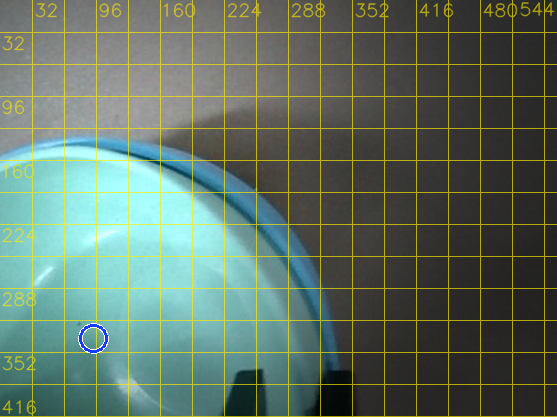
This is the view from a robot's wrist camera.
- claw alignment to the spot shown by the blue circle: left 70 millimetres, then up 1 millimetre
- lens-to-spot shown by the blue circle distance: 208 millimetres
